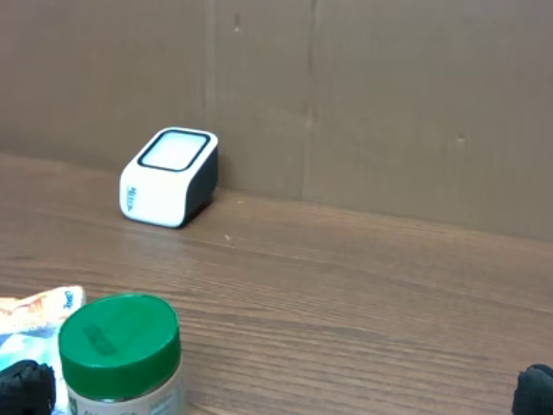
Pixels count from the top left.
Input: With 8 centimeters more along my pointing direction, would I still be short of the jar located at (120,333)? True or false?
Output: True.
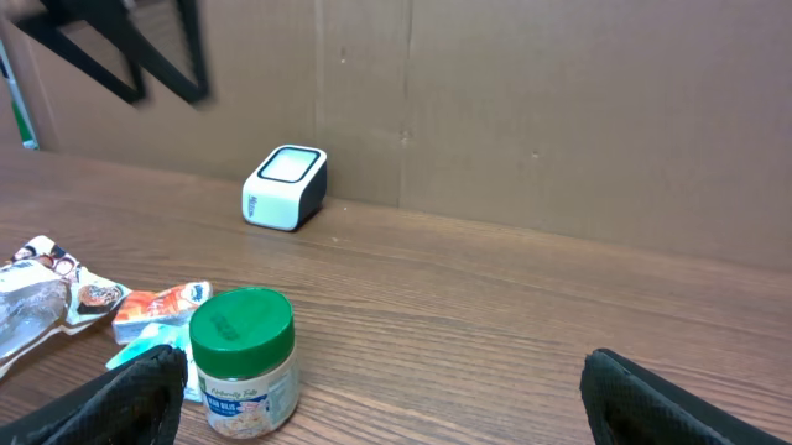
Input: With 20 centimeters more along my pointing direction, would I still be short of the jar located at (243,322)? True or false?
Output: False.
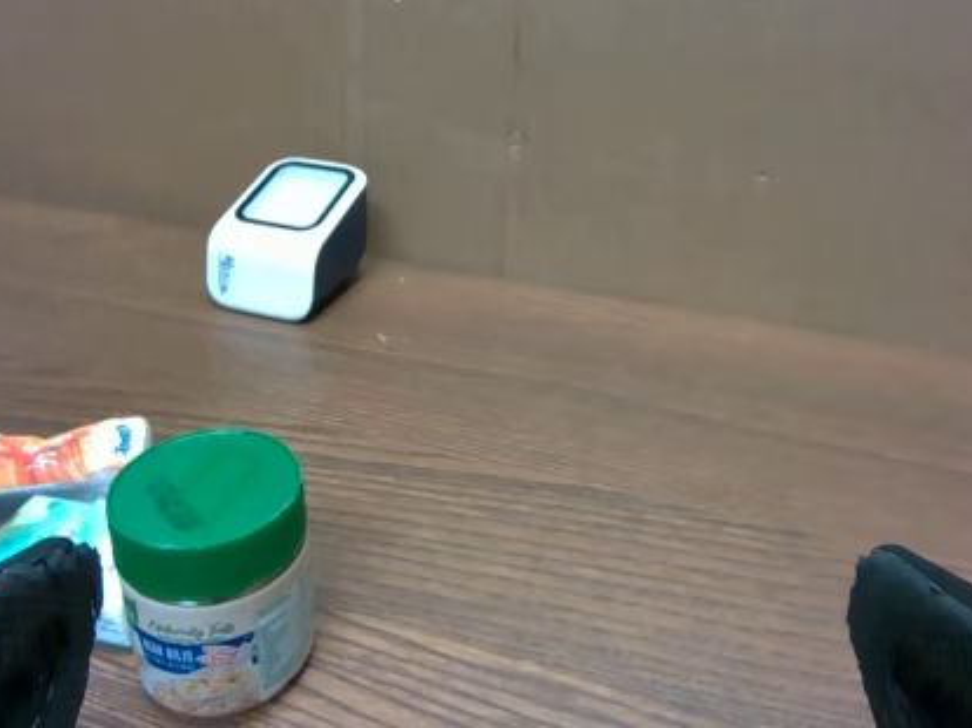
Input: With 5 centimeters more along my pointing direction, would I still be short of the jar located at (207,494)? True or false?
Output: True.
